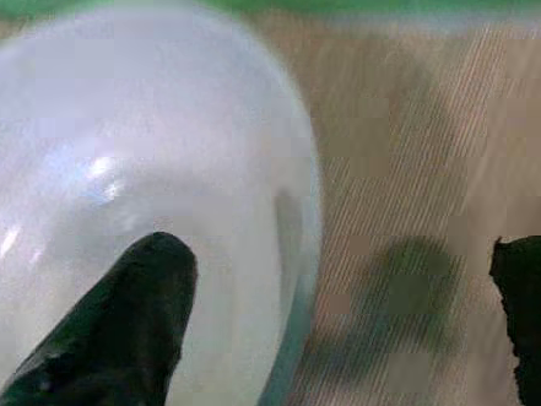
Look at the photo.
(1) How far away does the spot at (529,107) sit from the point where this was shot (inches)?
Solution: Approximately 5.0 inches.
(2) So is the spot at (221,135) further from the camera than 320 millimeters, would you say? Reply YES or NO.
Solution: NO.
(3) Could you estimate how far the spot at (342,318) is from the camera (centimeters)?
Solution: Approximately 12.9 centimeters.
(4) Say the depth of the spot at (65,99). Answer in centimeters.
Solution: Approximately 18.2 centimeters.
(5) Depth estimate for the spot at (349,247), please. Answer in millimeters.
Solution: Approximately 135 millimeters.
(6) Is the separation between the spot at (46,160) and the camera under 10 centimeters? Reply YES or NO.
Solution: NO.
